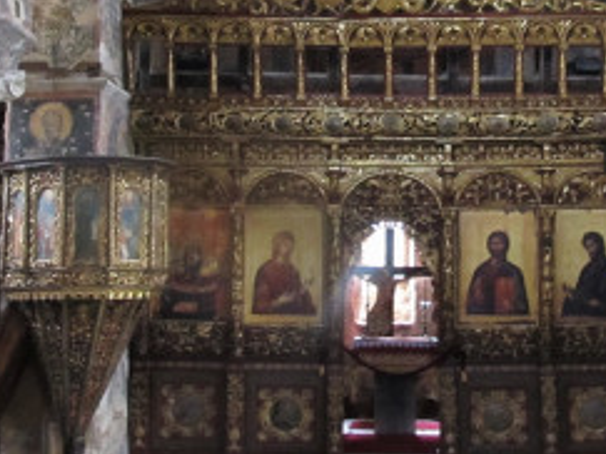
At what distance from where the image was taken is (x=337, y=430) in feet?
41.9

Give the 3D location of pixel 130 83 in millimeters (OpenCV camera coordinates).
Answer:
(-1771, -1483, 12741)

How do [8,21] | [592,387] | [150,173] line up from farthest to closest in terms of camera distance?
[592,387], [150,173], [8,21]

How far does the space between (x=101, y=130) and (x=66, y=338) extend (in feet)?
7.24

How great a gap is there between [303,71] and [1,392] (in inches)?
175

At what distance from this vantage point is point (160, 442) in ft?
42.3

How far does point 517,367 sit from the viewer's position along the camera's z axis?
12.7 m

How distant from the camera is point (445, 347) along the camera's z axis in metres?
12.8

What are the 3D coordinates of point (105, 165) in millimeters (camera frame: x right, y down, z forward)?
(-1633, -510, 10291)

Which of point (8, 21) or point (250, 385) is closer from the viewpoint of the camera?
point (8, 21)

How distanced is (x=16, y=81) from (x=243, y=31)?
13.5 ft

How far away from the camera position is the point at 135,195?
1042cm

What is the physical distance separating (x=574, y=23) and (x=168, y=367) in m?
5.54

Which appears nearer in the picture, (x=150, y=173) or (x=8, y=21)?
(x=8, y=21)

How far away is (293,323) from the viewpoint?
42.5ft

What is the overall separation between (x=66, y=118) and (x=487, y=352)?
4.92 meters

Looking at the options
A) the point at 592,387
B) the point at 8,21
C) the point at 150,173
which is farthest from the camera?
the point at 592,387

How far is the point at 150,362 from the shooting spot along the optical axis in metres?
12.9

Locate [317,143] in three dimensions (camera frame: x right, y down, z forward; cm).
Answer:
(16, -89, 1296)

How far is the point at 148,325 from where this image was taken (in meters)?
12.9

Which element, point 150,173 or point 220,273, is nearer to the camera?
point 150,173

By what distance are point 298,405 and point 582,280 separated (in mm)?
3255

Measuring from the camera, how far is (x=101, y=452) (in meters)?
11.6
